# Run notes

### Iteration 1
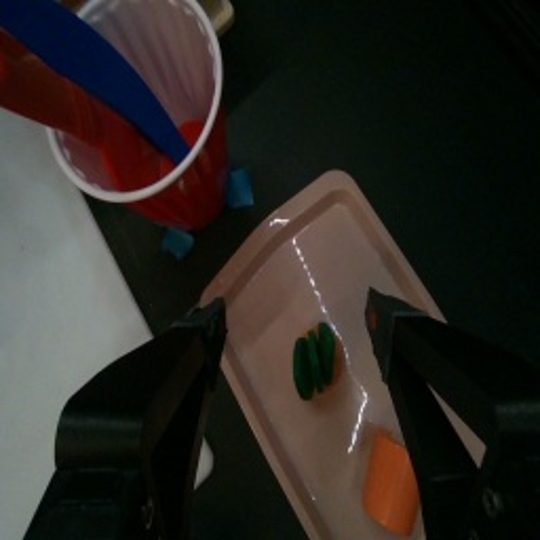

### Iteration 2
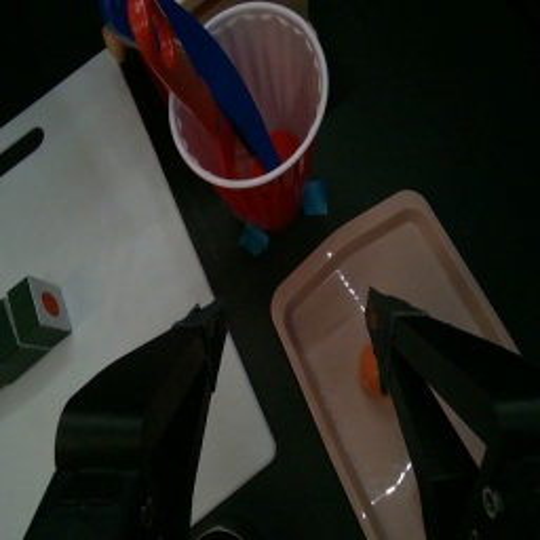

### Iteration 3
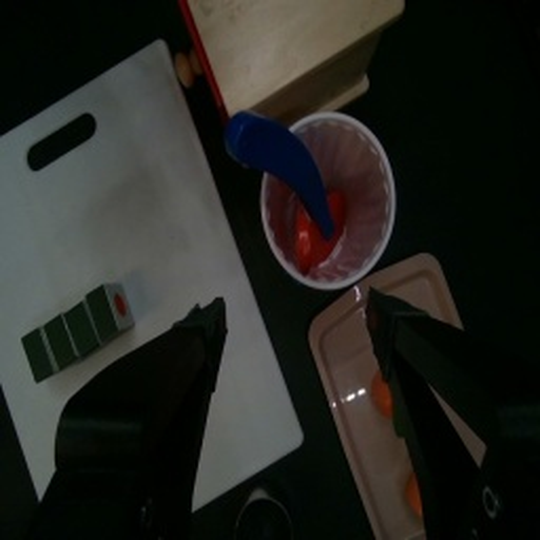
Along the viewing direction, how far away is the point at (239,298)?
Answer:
I'd estimate 0.355 m.
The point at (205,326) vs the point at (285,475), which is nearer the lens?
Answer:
Closer: the point at (205,326)
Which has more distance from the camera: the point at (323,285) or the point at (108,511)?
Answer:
The point at (323,285) is the more distant one.
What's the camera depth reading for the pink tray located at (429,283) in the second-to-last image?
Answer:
The pink tray located at (429,283) in the second-to-last image sits about 0.277 m away.
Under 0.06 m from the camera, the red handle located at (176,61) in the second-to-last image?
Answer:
nope
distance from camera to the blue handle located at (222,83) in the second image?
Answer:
Looks like 0.216 m.
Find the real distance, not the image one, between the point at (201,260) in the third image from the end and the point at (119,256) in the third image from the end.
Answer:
That's roughly 0.072 m.
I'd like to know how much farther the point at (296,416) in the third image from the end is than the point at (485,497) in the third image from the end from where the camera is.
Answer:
Around 0.185 m, I think.
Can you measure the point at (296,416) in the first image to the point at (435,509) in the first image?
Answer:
They're about 0.166 m apart.
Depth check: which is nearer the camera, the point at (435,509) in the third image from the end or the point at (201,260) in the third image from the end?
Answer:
The point at (435,509) in the third image from the end is in front.
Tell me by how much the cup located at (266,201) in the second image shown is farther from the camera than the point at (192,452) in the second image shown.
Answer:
Something like 0.113 m.
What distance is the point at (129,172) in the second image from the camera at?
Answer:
0.335 m, roughly.
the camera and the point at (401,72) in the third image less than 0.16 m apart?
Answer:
nope
